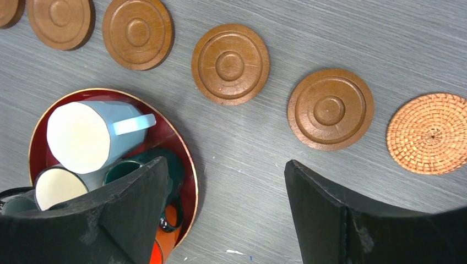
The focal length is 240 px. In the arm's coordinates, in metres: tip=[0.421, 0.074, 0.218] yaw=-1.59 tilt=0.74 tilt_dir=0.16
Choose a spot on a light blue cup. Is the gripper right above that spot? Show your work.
Light blue cup: at (96, 128)
Spot straight below the gripper: (249, 127)
Error right in the image ≈ -0.161 m
Error up in the image ≈ 0.008 m
Image right, in the arm's axes = (cos(yaw), sin(yaw)) = (cos(-1.59), sin(-1.59)) = (-0.019, -1.000)
Image up, in the arm's axes = (-sin(yaw), cos(yaw)) = (1.000, -0.019)
Move = error right × image right + error up × image up = -0.161 × (-0.019, -1.000) + 0.008 × (1.000, -0.019) = (0.011, 0.161) m
New position = tip + move = (0.421, 0.074) + (0.011, 0.161) = (0.432, 0.235) m
Length of the move = √(0.011² + 0.161²) = 0.161 m
Lined up (within 0.02 m)? 0.161 ≥ 0.02, so no
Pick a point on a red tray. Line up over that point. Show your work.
Red tray: at (162, 137)
Spot straight below the gripper: (249, 127)
Error right in the image ≈ -0.135 m
Error up in the image ≈ -0.018 m
Image right, in the arm's axes = (cos(yaw), sin(yaw)) = (cos(-1.59), sin(-1.59)) = (-0.019, -1.000)
Image up, in the arm's axes = (-sin(yaw), cos(yaw)) = (1.000, -0.019)
Move = error right × image right + error up × image up = -0.135 × (-0.019, -1.000) + (-0.018) × (1.000, -0.019) = (-0.015, 0.135) m
New position = tip + move = (0.421, 0.074) + (-0.015, 0.135) = (0.406, 0.209) m
Length of the move = √((-0.015)² + 0.135²) = 0.136 m
Lined up before the move (within 0.02 m)? 0.136 ≥ 0.02, so no
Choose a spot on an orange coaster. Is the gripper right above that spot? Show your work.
Orange coaster: at (427, 129)
Spot straight below the gripper: (249, 127)
Error right in the image ≈ 0.229 m
Error up in the image ≈ 0.003 m
Image right, in the arm's axes = (cos(yaw), sin(yaw)) = (cos(-1.59), sin(-1.59)) = (-0.019, -1.000)
Image up, in the arm's axes = (-sin(yaw), cos(yaw)) = (1.000, -0.019)
Move = error right × image right + error up × image up = 0.229 × (-0.019, -1.000) + 0.003 × (1.000, -0.019) = (-0.001, -0.229) m
New position = tip + move = (0.421, 0.074) + (-0.001, -0.229) = (0.420, -0.155) m
Length of the move = √((-0.001)² + (-0.229)²) = 0.229 m
Lined up (within 0.02 m)? 0.229 ≥ 0.02, so no
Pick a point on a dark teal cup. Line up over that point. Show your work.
Dark teal cup: at (125, 166)
Spot straight below the gripper: (249, 127)
Error right in the image ≈ -0.157 m
Error up in the image ≈ -0.047 m
Image right, in the arm's axes = (cos(yaw), sin(yaw)) = (cos(-1.59), sin(-1.59)) = (-0.019, -1.000)
Image up, in the arm's axes = (-sin(yaw), cos(yaw)) = (1.000, -0.019)
Move = error right × image right + error up × image up = -0.157 × (-0.019, -1.000) + (-0.047) × (1.000, -0.019) = (-0.044, 0.158) m
New position = tip + move = (0.421, 0.074) + (-0.044, 0.158) = (0.377, 0.232) m
Length of the move = √((-0.044)² + 0.158²) = 0.164 m
Lined up before the move (within 0.02 m)? 0.164 ≥ 0.02, so no
